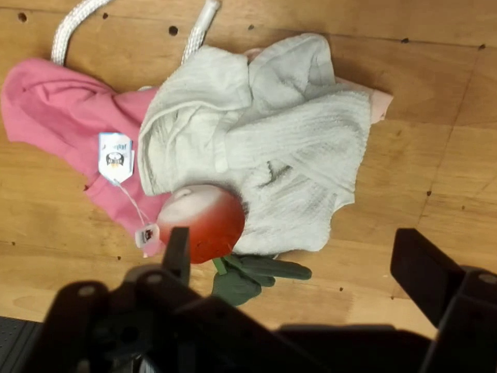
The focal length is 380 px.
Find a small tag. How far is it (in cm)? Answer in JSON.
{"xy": [117, 153], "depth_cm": 38.1}
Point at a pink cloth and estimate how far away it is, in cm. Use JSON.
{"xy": [61, 108], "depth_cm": 40.0}
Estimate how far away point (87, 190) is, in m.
0.449
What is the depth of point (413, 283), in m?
0.142
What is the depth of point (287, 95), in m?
0.330
